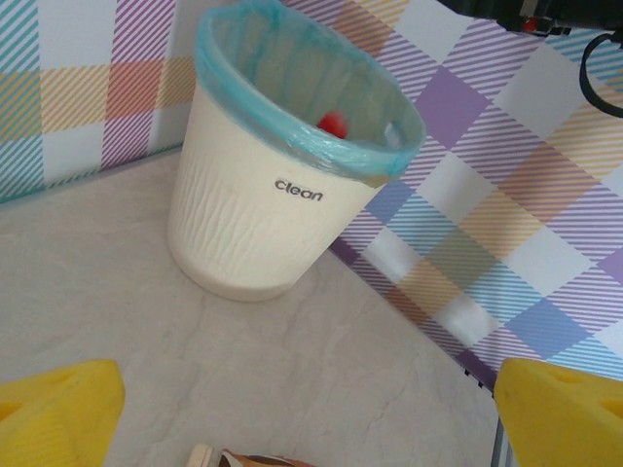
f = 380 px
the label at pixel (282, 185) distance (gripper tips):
11.5 in.
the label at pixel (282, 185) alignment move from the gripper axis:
Left: 0.9 in and down: 1.9 in.
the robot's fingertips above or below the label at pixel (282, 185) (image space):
Below.
